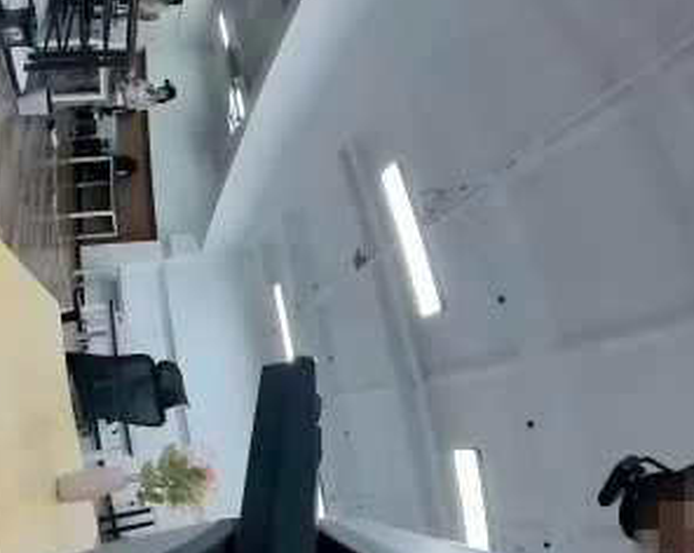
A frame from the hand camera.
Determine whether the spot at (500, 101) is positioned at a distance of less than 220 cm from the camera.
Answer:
nope
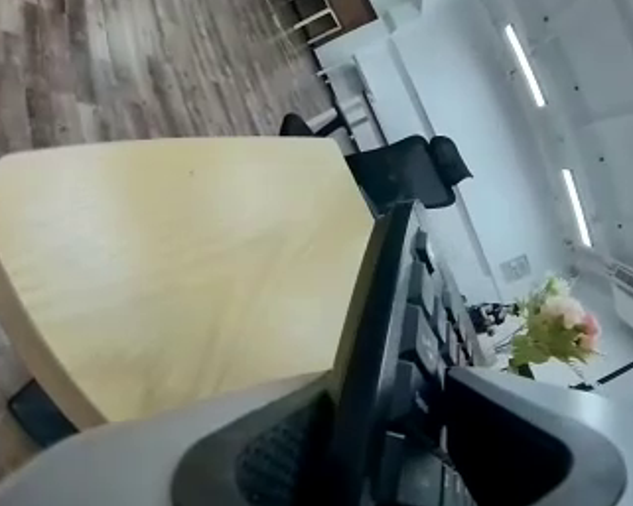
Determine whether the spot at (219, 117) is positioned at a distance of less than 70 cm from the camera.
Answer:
nope
